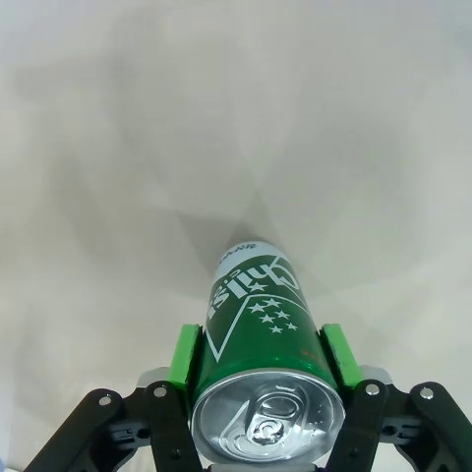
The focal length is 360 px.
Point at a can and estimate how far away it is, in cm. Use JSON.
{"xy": [268, 407], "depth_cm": 10.2}
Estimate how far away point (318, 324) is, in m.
0.24
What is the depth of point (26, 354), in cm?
25.9
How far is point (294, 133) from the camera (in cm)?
20.7
